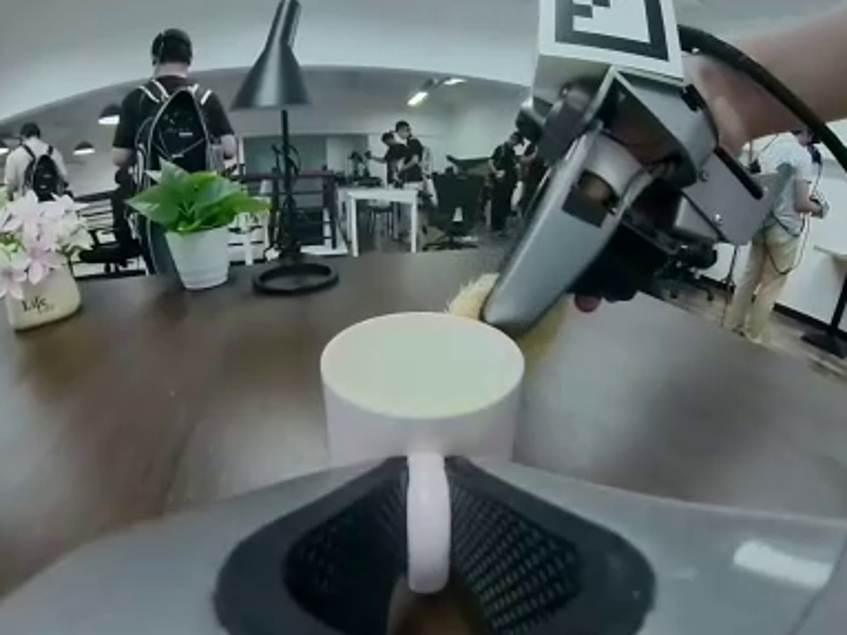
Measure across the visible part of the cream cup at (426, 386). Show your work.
Physical size ~ 7.3 cm
Edge pixels: (324, 391), (520, 383)
Size in the image = sqrt((520 - 324)**2 + (391 - 383)**2) = 196 px
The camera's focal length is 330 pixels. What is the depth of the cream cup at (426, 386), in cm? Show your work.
Distance = focal length * physical size / size in the image = 330 * 7.3 / 196 = 12.3 cm
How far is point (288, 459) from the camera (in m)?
0.19
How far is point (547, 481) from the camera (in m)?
0.09
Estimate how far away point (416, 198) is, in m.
3.56
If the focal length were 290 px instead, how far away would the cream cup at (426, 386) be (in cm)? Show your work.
Distance = focal length * physical size / size in the image = 290 * 7.3 / 196 = 10.8 cm
